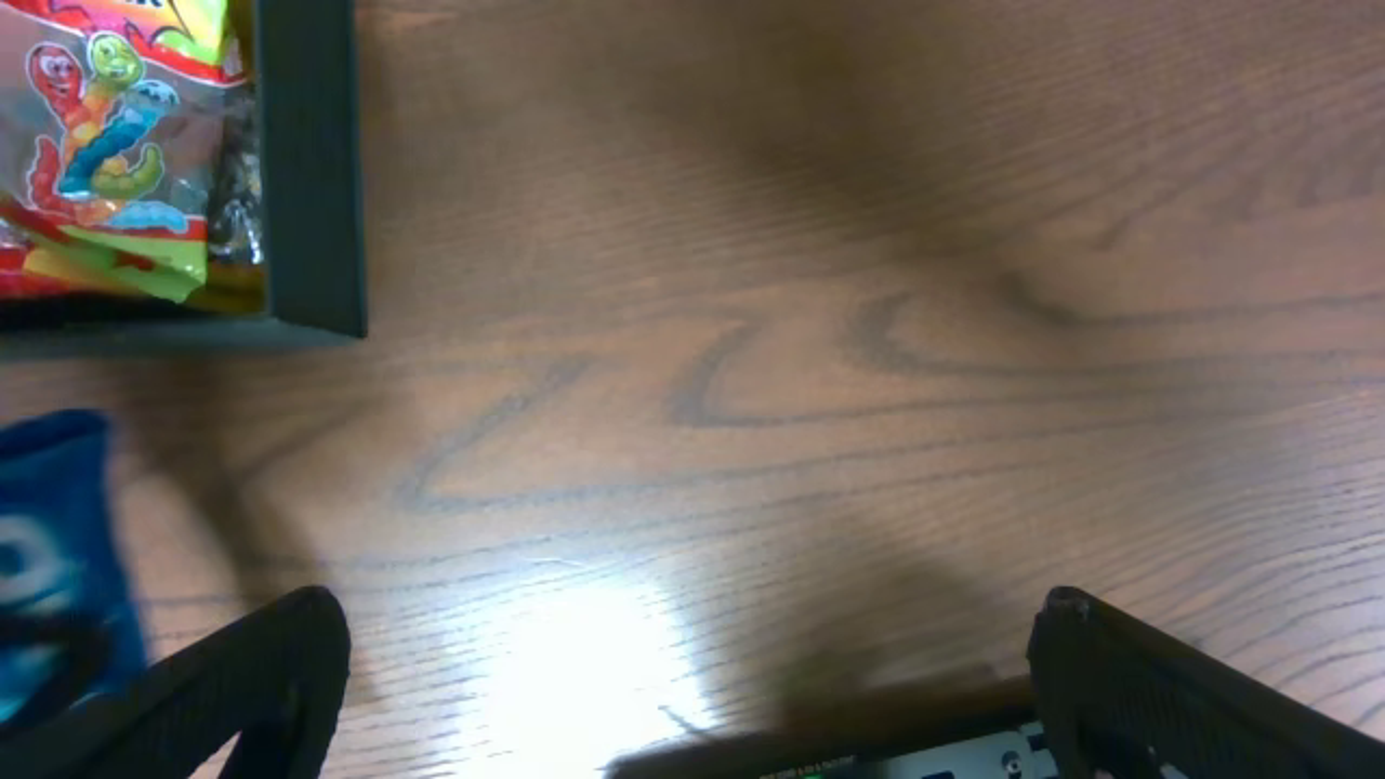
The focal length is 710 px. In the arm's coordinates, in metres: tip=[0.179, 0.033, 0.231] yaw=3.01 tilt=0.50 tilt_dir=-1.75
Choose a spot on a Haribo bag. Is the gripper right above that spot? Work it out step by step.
Haribo bag: at (122, 78)
Spot straight below the gripper: (674, 492)
Offset right in the image ≈ -0.203 m
Offset up in the image ≈ 0.156 m
Image right, in the arm's axes = (cos(yaw), sin(yaw)) = (cos(3.01), sin(3.01)) = (-0.991, 0.131)
Image up, in the arm's axes = (-sin(yaw), cos(yaw)) = (-0.131, -0.991)
Move = offset right * image right + offset up * image up = -0.203 * (-0.991, 0.131) + 0.156 * (-0.131, -0.991) = (0.181, -0.181) m
New position = tip + move = (0.179, 0.033) + (0.181, -0.181) = (0.360, -0.148) m
Length of the move = sqrt(0.181^2 + (-0.181)^2) = 0.256 m
Lined up (within 0.02 m)? 0.256 >= 0.02, so no
